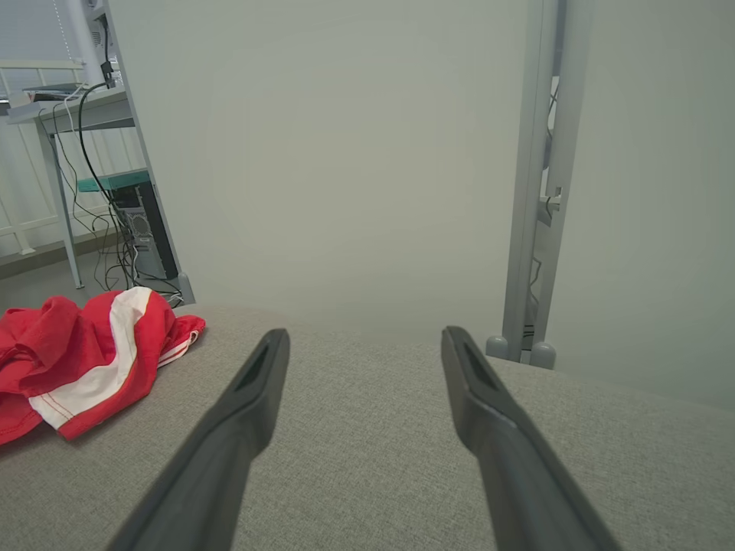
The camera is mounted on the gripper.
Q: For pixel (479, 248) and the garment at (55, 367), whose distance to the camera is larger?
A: Pixel (479, 248).
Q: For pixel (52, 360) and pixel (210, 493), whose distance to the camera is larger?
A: Pixel (52, 360).
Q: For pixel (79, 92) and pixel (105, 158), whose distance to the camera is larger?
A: Pixel (105, 158).
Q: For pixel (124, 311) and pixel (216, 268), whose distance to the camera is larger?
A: Pixel (216, 268).
